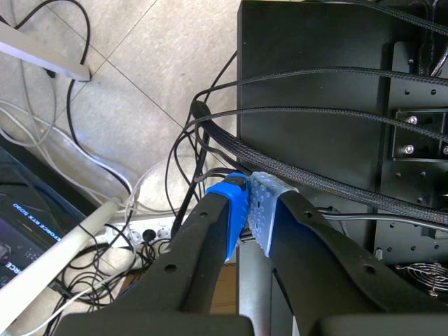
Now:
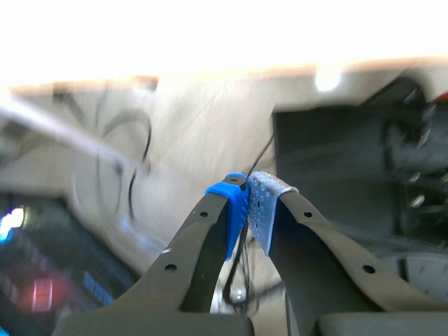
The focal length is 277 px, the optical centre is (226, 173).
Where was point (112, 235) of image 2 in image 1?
[52, 154]
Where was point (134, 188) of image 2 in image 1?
[73, 101]
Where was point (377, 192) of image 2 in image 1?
[363, 131]
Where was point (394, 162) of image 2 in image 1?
[392, 93]
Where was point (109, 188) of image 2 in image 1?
[41, 98]
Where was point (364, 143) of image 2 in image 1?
[359, 63]
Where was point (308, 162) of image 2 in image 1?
[281, 86]
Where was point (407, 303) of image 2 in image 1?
on the gripper
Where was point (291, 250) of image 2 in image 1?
on the gripper
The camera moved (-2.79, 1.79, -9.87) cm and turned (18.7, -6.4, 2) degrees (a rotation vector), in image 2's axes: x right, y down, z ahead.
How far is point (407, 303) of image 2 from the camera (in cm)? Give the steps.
In image 1: it moves with the camera, so can't triangulate
Depth ≈ 5.3 cm
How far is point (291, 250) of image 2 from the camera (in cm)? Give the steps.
In image 1: it moves with the camera, so can't triangulate
Depth ≈ 8.9 cm
